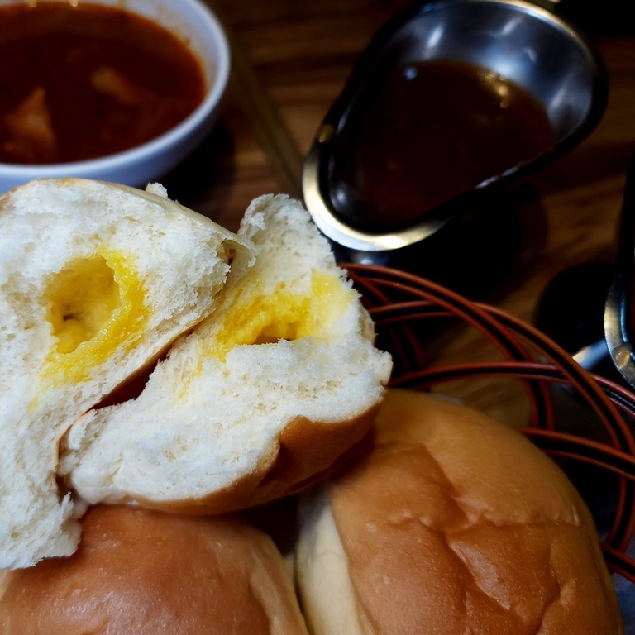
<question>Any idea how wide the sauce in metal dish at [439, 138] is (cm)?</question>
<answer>Probably around 4.7cm.</answer>
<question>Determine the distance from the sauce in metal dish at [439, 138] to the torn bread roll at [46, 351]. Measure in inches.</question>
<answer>6.7in or so.</answer>
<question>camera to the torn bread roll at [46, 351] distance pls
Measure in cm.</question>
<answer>I'd estimate 16.5cm.</answer>
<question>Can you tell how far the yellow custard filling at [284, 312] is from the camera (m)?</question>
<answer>It's 0.178m away.</answer>
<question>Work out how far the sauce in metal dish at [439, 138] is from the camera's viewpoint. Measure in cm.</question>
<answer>Approximately 27.5cm.</answer>
